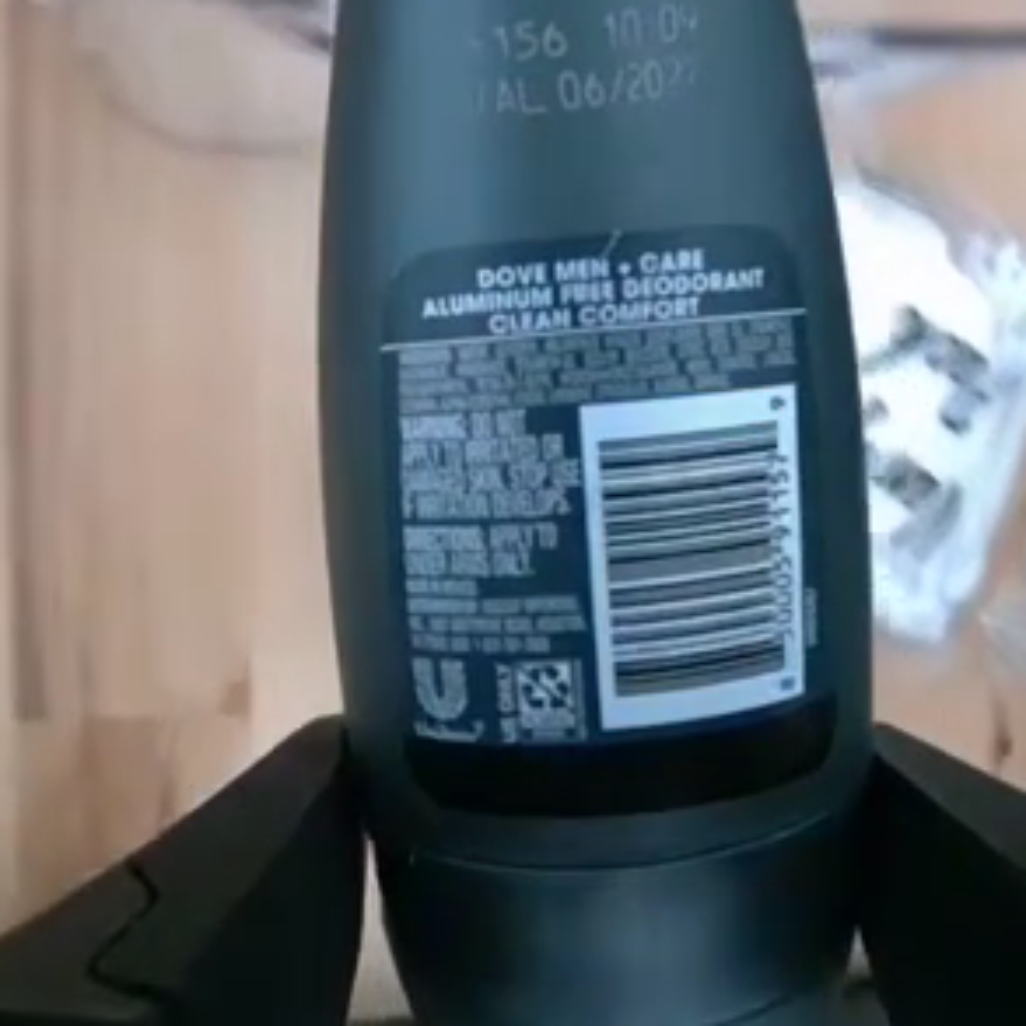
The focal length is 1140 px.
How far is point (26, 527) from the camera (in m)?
0.22
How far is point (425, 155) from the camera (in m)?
0.07
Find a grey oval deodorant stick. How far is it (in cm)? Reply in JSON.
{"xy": [586, 365], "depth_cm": 7.4}
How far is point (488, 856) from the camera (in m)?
0.08
